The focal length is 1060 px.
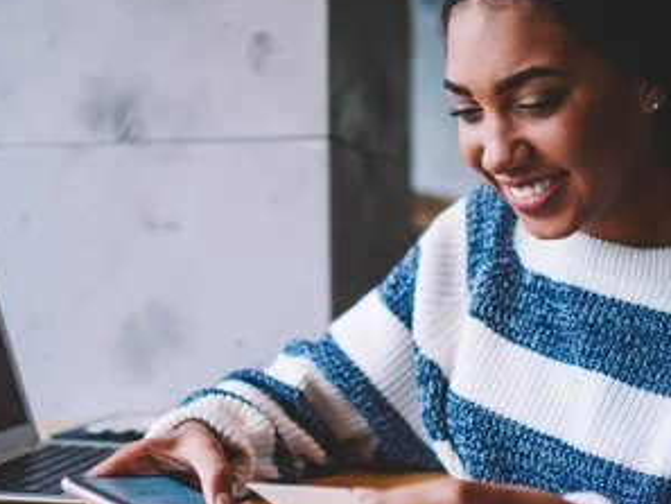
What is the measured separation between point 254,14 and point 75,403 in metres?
0.76

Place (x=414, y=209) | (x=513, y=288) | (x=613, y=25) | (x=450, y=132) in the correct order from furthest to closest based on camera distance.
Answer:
(x=450, y=132)
(x=414, y=209)
(x=513, y=288)
(x=613, y=25)

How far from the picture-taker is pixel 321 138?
1809 mm

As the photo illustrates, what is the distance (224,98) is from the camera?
1.84 metres

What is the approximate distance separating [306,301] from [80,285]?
416 millimetres

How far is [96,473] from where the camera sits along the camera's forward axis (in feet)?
3.41

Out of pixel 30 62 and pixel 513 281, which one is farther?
pixel 30 62

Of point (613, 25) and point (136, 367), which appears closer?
point (613, 25)

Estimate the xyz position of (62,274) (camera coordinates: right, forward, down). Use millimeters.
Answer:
(-489, 1911, 42)

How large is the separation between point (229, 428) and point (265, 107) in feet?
2.61

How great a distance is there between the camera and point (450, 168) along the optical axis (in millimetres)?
7547

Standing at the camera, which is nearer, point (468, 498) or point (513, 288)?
point (468, 498)

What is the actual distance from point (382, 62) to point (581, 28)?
1179 millimetres

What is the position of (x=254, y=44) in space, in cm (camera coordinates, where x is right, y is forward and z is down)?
(-14, 183, -35)

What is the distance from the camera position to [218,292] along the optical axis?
1854mm

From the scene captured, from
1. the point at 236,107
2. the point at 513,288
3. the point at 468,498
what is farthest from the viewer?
the point at 236,107

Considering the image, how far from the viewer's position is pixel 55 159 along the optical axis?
1903 mm

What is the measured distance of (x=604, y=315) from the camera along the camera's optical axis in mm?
1165

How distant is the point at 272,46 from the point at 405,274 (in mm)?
613

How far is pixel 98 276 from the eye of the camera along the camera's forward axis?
1.90m

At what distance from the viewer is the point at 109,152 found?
188 cm

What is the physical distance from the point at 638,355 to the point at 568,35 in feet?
1.15

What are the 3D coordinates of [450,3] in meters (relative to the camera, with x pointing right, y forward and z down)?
(0.12, 1.12, -0.26)
